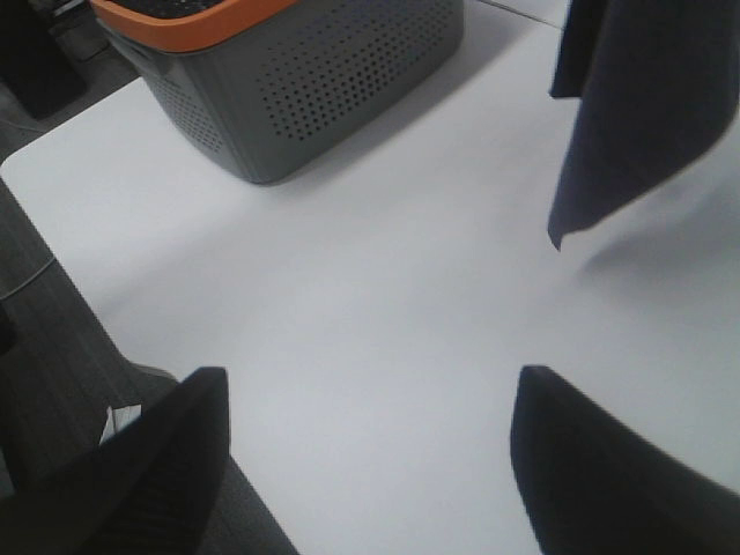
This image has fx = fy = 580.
Query: Left/right offset of the grey basket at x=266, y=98 with respect to the end effector?
Result: left 3.0 inches
Query: In the hand cam, gripper up or down to aim squarely at the grey basket?
Result: up
